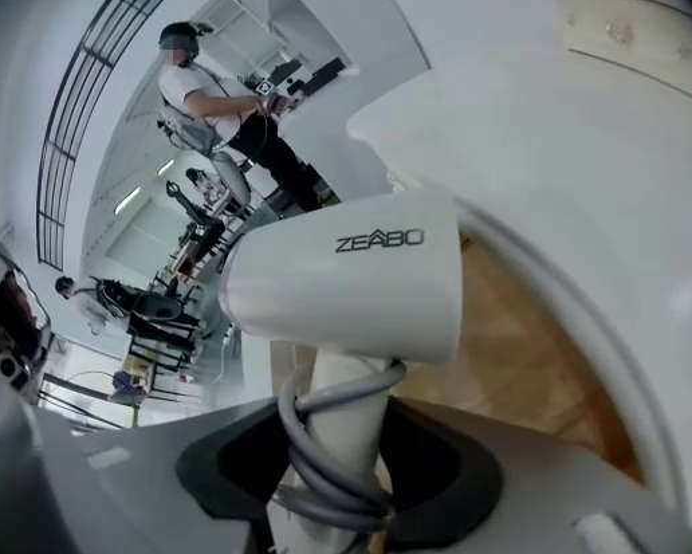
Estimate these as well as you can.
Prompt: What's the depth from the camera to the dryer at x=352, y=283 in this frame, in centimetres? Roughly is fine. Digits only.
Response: 7

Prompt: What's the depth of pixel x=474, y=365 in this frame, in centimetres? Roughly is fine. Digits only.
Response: 15

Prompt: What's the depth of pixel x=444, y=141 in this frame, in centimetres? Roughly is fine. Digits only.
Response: 11

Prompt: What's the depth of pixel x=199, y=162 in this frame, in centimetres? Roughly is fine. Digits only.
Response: 323

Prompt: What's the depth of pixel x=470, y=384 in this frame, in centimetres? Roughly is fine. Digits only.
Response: 14

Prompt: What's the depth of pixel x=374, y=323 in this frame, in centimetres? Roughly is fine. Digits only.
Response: 7

